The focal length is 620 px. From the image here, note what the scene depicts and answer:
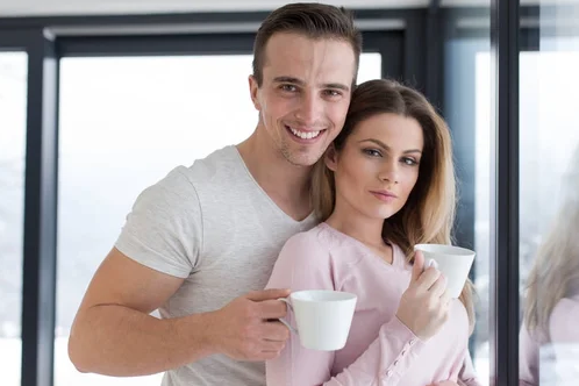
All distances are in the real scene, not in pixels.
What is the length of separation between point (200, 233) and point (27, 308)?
62.0 inches

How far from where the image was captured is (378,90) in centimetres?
120

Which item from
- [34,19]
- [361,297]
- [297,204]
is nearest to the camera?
[361,297]

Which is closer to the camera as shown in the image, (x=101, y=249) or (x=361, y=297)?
(x=361, y=297)

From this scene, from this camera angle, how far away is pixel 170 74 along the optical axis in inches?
99.7

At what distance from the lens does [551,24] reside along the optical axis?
87 cm

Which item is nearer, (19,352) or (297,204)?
(297,204)

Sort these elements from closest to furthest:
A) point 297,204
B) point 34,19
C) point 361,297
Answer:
point 361,297, point 297,204, point 34,19

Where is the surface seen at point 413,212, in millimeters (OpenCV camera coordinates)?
(260, 40, 1289)

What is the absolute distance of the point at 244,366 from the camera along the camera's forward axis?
4.14 ft

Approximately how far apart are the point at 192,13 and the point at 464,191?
128 cm

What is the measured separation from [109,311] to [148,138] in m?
1.49

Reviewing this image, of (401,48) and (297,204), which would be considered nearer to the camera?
(297,204)

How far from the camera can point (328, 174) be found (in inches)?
50.2

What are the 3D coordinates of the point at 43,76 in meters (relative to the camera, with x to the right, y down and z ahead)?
(-0.97, -0.46, 2.43)

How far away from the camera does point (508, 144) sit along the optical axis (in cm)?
109

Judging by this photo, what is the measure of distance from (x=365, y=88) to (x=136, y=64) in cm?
156

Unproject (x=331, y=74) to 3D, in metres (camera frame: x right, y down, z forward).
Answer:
(0.08, -0.23, 1.18)

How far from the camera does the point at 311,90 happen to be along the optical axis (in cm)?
117

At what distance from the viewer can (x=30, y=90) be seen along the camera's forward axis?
244 centimetres

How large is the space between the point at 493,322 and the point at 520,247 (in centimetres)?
18

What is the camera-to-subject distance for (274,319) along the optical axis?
95cm

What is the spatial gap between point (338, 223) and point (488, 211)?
0.97ft
